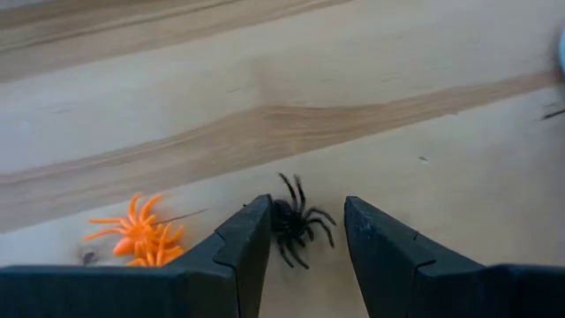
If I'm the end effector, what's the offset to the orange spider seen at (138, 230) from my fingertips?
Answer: left 2.5 inches, down 0.1 inches and back 0.4 inches
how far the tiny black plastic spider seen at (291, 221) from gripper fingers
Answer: 0.3 inches
